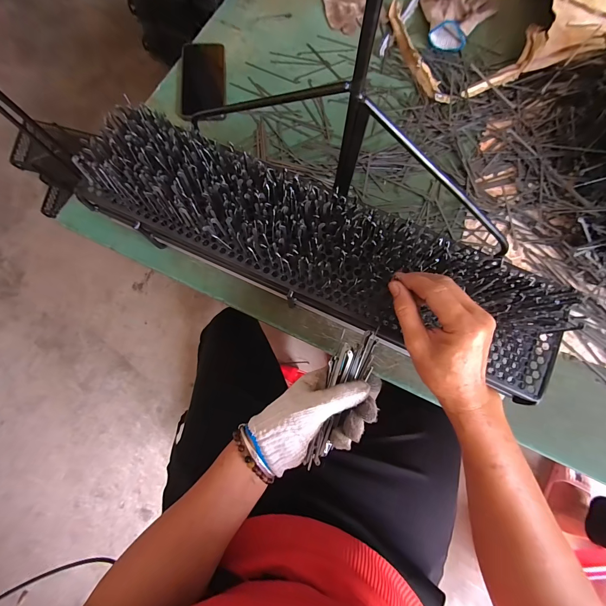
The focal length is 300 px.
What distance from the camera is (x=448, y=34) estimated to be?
573 millimetres

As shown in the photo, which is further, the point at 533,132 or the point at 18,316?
the point at 18,316

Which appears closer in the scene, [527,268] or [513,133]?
[527,268]

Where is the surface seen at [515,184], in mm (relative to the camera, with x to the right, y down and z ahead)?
(351, -197, 500)

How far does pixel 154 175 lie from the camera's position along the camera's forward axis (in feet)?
1.130

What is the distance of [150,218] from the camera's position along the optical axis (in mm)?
372

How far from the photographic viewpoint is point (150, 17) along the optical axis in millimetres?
1119

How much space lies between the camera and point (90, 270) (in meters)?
1.103

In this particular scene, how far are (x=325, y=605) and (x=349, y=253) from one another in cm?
32.4

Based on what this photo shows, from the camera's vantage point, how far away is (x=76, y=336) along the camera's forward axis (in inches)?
40.54

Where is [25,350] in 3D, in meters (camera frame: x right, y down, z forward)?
(-0.933, 0.160, 1.016)

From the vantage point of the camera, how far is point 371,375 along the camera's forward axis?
325 mm

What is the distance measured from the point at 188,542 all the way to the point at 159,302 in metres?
0.905

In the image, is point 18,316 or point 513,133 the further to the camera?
point 18,316

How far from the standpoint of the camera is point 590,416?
0.415 meters

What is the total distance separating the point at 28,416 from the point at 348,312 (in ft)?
3.855

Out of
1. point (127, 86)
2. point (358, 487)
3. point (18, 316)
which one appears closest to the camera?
point (358, 487)

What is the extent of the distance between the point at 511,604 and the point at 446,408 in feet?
0.536

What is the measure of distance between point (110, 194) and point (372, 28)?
349 millimetres

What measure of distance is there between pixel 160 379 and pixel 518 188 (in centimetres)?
105.7

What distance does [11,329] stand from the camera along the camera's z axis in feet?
3.366

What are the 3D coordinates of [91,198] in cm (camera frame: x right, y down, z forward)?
(-27.4, -13.6, 39.0)

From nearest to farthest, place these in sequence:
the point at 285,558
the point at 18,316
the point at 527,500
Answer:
the point at 527,500, the point at 285,558, the point at 18,316
